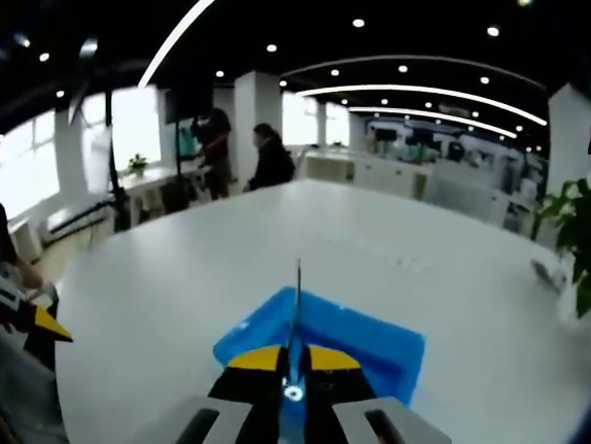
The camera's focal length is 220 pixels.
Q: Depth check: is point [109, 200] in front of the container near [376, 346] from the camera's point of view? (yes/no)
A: No
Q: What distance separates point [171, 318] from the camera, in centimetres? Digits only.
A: 24.8
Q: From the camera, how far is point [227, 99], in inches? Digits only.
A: 157.2
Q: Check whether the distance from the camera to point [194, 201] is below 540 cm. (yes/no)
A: Yes
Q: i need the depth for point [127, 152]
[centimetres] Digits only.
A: 293.0
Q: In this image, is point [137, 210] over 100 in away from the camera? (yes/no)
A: No
